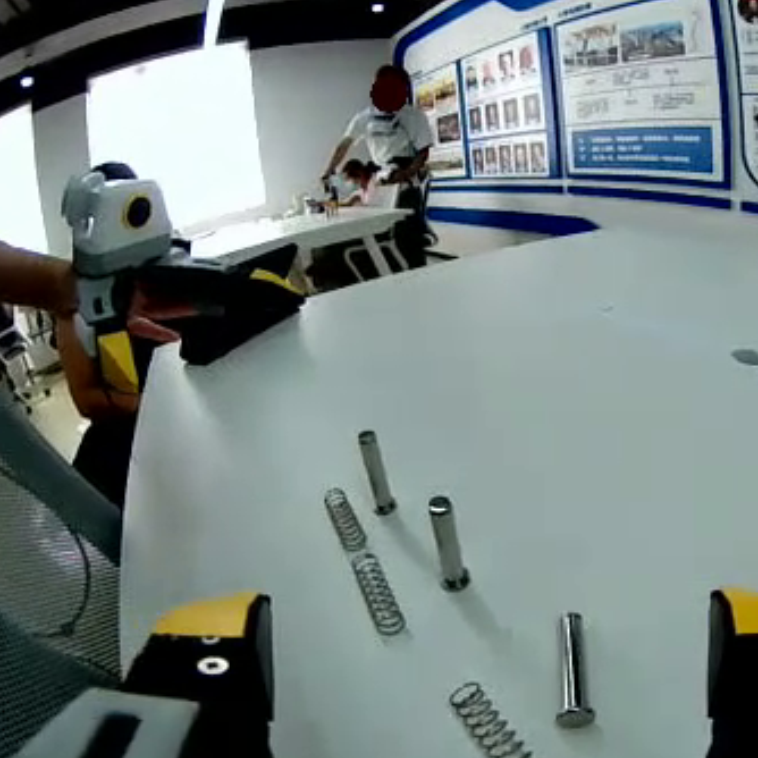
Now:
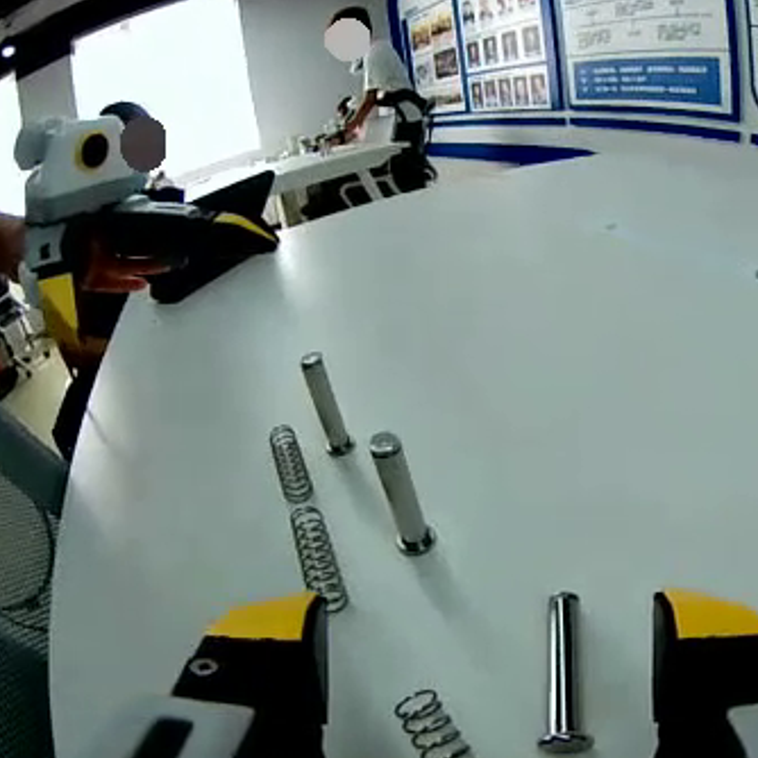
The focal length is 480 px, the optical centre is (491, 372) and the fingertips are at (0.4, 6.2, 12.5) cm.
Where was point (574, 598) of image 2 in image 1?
[578, 616]
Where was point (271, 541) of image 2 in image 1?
[333, 580]
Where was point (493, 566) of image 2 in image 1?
[517, 596]
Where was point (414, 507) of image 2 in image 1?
[456, 553]
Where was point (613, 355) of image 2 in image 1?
[611, 431]
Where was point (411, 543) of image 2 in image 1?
[452, 582]
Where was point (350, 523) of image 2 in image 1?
[399, 565]
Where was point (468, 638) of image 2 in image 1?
[500, 648]
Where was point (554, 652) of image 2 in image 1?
[563, 652]
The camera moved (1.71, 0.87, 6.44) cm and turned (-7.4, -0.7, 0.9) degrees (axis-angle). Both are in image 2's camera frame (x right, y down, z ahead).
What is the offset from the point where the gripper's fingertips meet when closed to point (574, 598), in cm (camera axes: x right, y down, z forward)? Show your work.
In image 1: (578, 616)
Lens distortion: too large to triangulate
Depth: about 15.8 cm
Right of the camera: about 3.0 cm
Down from the camera: about 8.1 cm
From the fingertips = (right, down, depth) - fingertips = (3.0, 8.1, 15.8) - (0.4, 6.2, 12.5) = (2.6, 1.9, 3.3) cm
If I closed now, would that point be between the fingertips? no
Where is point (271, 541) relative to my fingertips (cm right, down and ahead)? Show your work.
In image 1: (333, 580)
Lens distortion: too large to triangulate
Depth: about 19.9 cm
Right of the camera: about -10.4 cm
Down from the camera: about 7.9 cm
From the fingertips = (right, down, depth) - fingertips = (-10.4, 7.9, 19.9) - (0.4, 6.2, 12.5) = (-10.8, 1.7, 7.4) cm
If I closed now, would that point be between the fingertips? no
